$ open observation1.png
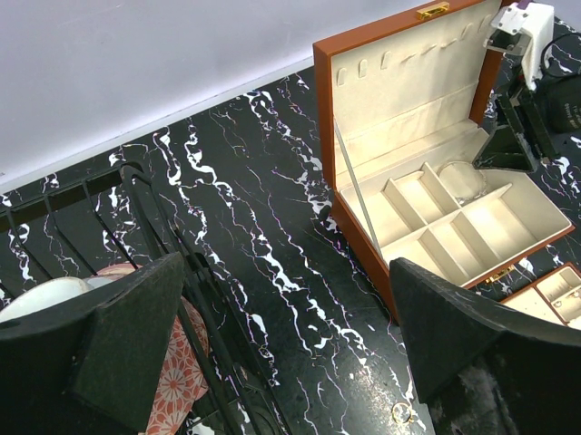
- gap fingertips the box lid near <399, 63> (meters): 0.307
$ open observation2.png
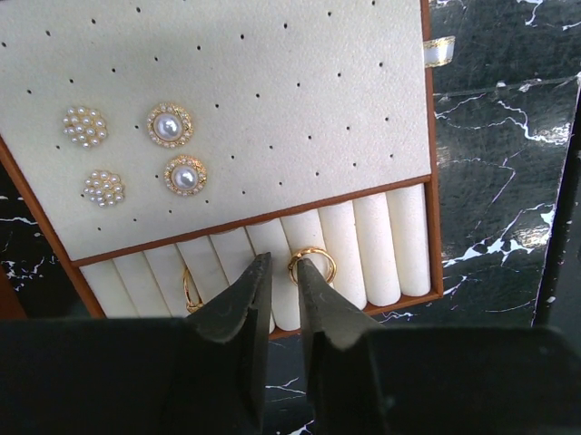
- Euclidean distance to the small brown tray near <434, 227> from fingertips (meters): 0.065
